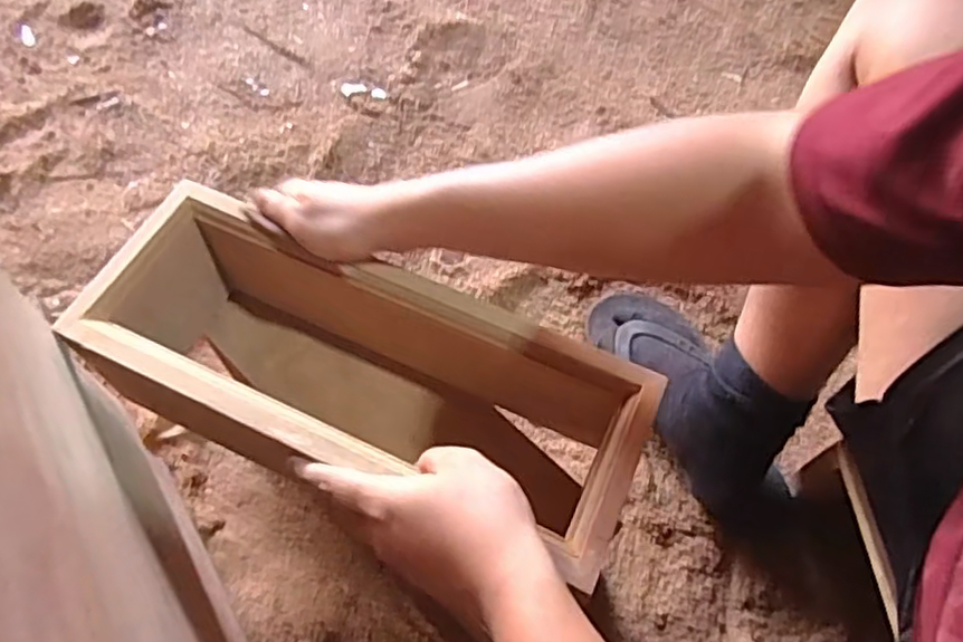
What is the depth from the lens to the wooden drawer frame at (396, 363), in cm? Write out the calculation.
Edge pixels: (96, 274), (630, 492)
True span parallel to the image plane ≈ 43.2 cm
Span in pixels = √((630 - 96)² + (492 - 274)²) = 577 px
Focal length ≈ 710 px
Depth = focal length · true span / span in pixels = 710 · 43.2 / 577 = 53.2 cm
